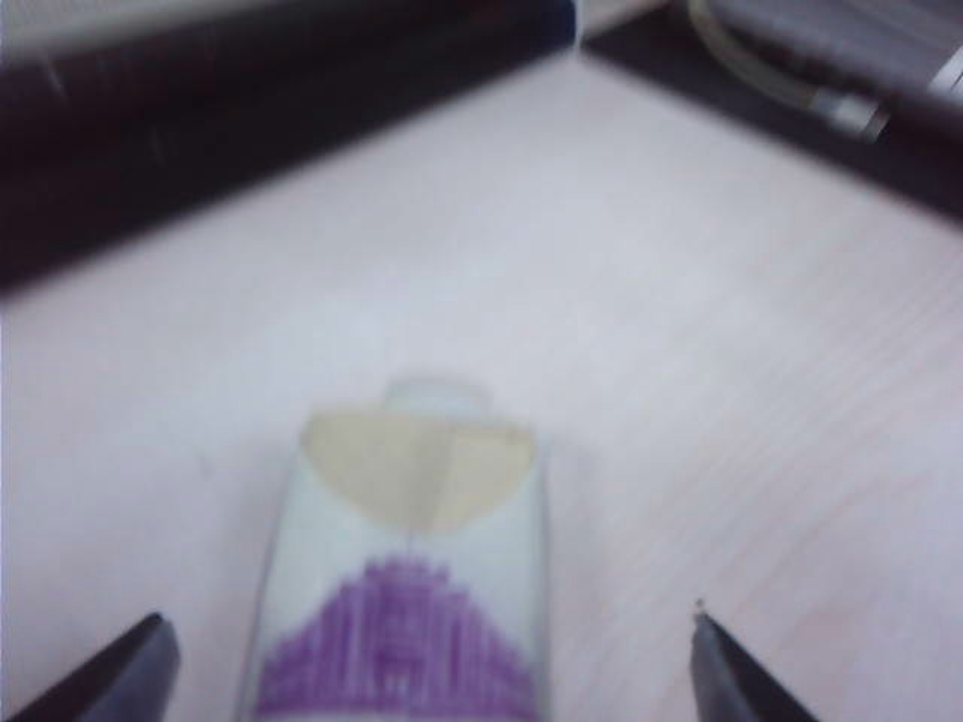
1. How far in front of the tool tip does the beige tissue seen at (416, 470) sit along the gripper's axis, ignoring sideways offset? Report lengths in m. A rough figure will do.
0.04 m
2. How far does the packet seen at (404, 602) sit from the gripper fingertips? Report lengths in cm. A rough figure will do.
2 cm
